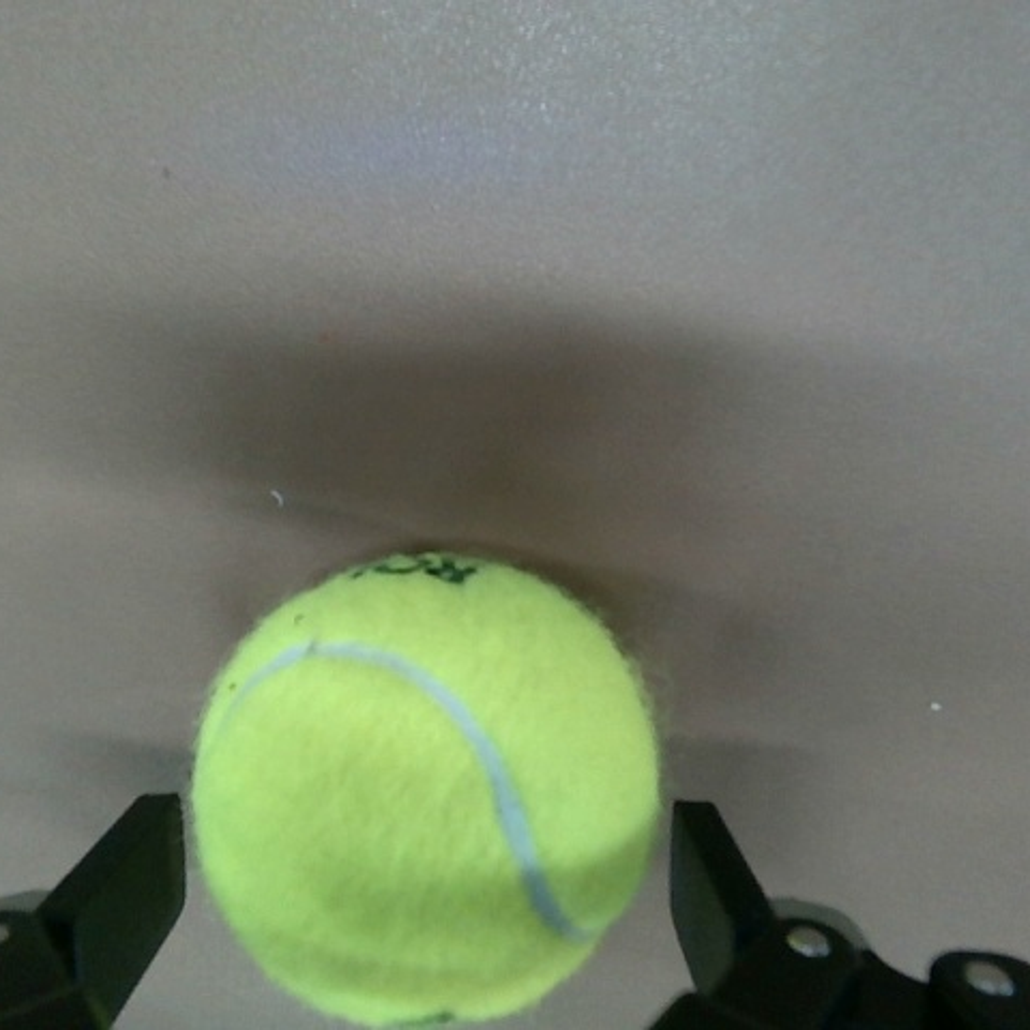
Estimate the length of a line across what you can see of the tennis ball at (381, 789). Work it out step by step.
True span ≈ 6.7 cm
Endpoints: (194, 789), (657, 789)
Span in the image = 657 − 194 = 463 px
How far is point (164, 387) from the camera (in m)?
0.14
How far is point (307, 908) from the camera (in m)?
0.11
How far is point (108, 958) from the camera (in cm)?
12.0
